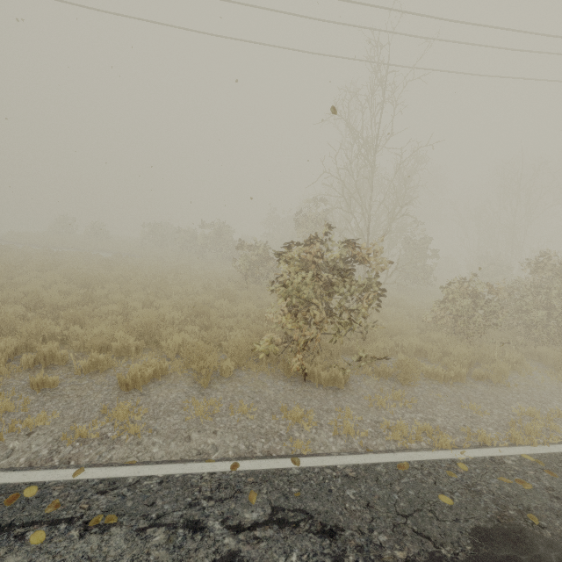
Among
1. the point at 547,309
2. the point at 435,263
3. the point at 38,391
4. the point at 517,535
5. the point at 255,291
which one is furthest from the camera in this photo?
the point at 435,263

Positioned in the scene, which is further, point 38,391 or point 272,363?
point 272,363

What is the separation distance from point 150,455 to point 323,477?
223 cm

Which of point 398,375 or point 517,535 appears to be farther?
point 398,375

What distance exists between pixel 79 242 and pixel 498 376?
33.9 metres

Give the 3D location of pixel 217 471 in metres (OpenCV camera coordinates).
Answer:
(-0.77, 2.29, 3.39)

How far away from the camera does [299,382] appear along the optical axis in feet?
19.5

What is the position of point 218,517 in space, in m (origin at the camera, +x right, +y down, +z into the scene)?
(-0.63, 2.37, 2.81)

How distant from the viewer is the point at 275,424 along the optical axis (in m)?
4.56

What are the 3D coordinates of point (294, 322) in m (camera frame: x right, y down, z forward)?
(0.27, 0.83, 5.56)

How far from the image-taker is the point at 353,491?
327cm

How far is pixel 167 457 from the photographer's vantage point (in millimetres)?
3658

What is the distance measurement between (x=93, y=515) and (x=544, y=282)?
14.5m

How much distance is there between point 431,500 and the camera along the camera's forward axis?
10.6ft

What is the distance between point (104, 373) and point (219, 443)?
303 centimetres

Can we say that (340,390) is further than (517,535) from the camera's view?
Yes

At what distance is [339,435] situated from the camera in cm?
442

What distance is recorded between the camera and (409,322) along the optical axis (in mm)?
10914

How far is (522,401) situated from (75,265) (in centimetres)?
1889

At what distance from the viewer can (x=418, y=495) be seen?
3293 mm

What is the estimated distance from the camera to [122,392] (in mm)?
5000

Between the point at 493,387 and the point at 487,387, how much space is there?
0.48 ft

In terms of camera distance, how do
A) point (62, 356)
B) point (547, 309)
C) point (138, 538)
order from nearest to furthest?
point (138, 538)
point (62, 356)
point (547, 309)
